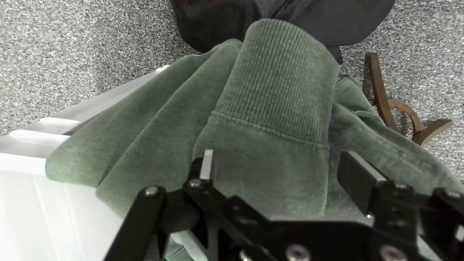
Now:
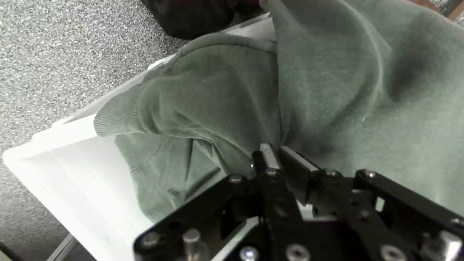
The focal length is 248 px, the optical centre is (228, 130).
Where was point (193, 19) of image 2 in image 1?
[217, 37]
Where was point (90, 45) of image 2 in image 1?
[87, 6]
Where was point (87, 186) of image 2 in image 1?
[54, 211]
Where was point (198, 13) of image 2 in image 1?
[225, 35]
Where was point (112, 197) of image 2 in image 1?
[75, 226]
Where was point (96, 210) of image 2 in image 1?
[52, 244]
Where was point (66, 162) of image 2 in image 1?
[41, 175]
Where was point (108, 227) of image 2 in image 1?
out of view
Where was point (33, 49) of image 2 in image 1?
out of view
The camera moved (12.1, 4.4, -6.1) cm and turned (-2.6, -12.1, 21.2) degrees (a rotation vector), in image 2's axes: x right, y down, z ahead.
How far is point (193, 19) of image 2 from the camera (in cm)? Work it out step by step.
Same point in image 1: (217, 37)
Lens distortion: small
Corrected for the turn = (217, 37) rotated by (2.6, 12.1, -21.2) degrees = (233, 25)
Disparity in x = 233 - 193 = 40 px
Pixels from centre = 233 - 228 = 5 px
Depth = (focal length · move right - pixels from centre · move ahead) / disparity = (248 · 12.1 - 5 · (-6.1)) / 40 = (3000.8 - (-30.5)) / 40 = 3031.3 / 40 = 75.8 cm
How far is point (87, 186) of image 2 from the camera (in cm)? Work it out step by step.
Same point in image 1: (54, 211)
Lens distortion: small
Corrected for the turn = (54, 211) rotated by (2.6, 12.1, -21.2) degrees = (157, 233)
Disparity in x = 157 - 87 = 70 px
Pixels from centre = 157 - 228 = -71 px
Depth = (focal length · move right - pixels from centre · move ahead) / disparity = (248 · 12.1 - (-71) · (-6.1)) / 70 = (3000.8 - 433.1) / 70 = 2567.7 / 70 = 36.7 cm
